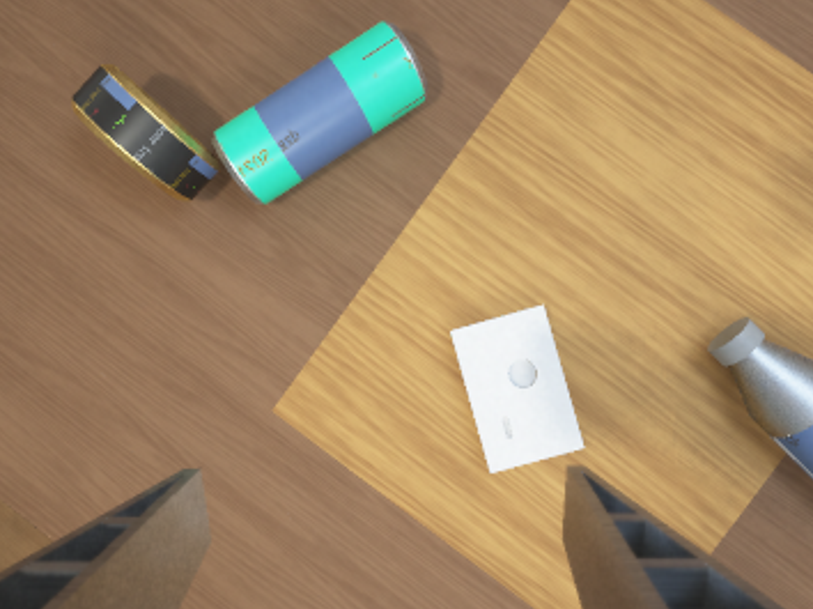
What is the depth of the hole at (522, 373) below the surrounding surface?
~0.008 m

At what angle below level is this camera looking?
~83 deg

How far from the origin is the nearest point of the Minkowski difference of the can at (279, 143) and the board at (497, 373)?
~0.135 m

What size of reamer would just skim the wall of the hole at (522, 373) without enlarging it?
~0.019 m

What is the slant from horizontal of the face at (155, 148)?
~41 deg

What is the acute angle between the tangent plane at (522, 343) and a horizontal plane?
~0 deg

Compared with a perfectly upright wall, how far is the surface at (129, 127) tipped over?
~70 deg

